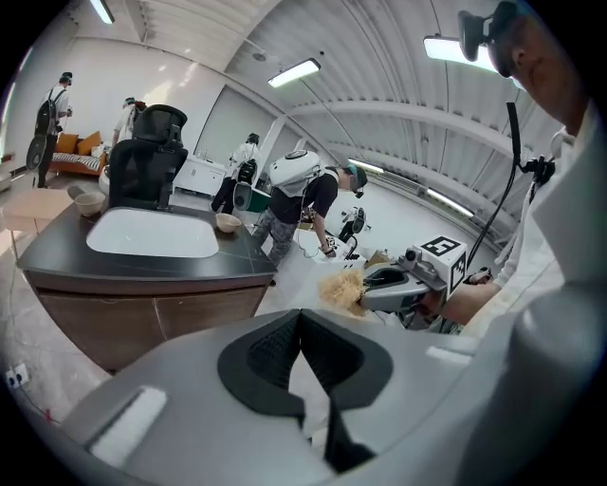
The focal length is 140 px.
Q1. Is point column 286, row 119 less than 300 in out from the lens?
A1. Yep.

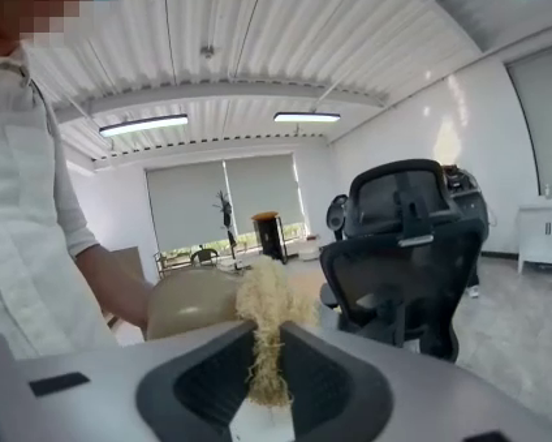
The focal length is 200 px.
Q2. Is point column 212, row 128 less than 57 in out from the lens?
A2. Nope.

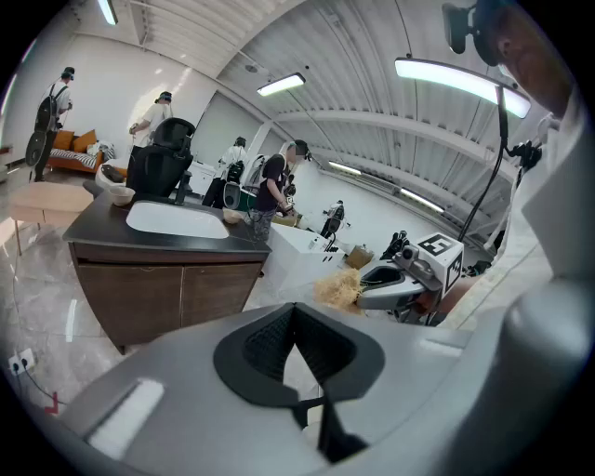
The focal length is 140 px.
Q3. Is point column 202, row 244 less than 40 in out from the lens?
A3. Yep.

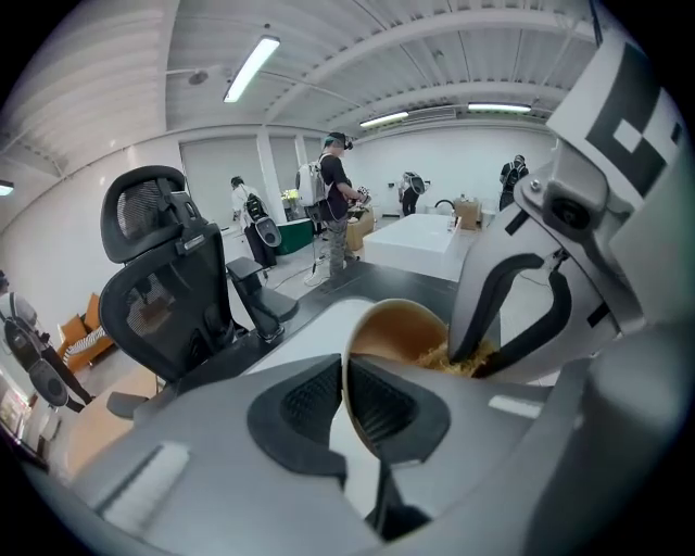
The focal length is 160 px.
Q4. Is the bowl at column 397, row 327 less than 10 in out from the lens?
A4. Yep.

